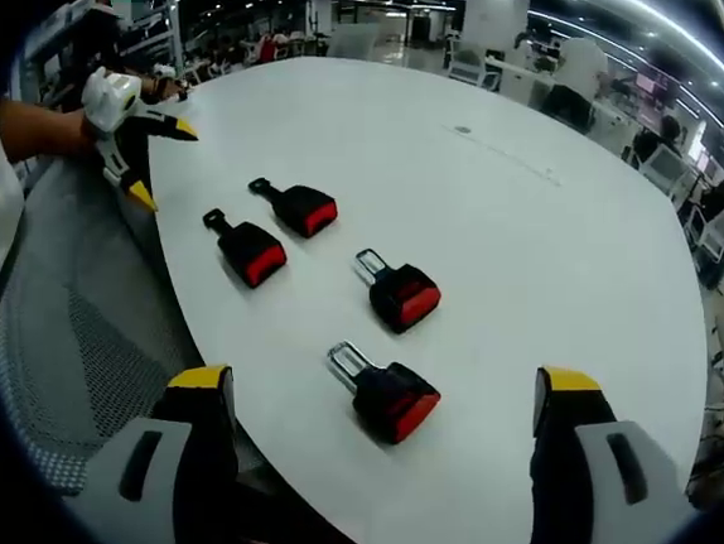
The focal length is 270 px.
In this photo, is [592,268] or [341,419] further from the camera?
[592,268]

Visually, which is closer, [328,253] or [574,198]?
[328,253]

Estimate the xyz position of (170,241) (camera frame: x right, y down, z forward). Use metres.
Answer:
(-0.259, -0.037, 0.292)

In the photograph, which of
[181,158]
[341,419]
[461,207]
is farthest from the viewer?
[181,158]

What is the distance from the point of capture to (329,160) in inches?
16.43

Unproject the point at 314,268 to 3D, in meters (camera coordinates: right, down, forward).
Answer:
(-0.049, -0.004, 0.272)

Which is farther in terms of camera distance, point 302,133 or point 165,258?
point 302,133

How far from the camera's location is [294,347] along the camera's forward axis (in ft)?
0.71

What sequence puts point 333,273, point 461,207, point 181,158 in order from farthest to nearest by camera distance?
point 181,158, point 461,207, point 333,273

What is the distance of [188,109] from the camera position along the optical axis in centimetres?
72.3

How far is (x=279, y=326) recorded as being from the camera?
9.01 inches

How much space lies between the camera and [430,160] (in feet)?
1.41

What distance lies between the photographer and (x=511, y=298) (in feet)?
0.82

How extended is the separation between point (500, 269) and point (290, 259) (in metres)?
0.23

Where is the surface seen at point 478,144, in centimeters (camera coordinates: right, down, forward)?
(25.8, -28.3, 50.6)

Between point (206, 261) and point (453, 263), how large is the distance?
28.2 cm

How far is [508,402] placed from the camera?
7.23 inches

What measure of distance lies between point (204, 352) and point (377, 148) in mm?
426

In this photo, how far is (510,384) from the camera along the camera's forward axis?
0.635 ft

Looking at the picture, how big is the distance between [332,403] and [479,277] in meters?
0.20

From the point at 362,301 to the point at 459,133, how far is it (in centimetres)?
51.0

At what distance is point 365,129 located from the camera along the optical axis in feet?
1.69

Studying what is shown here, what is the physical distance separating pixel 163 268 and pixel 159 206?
0.16 m
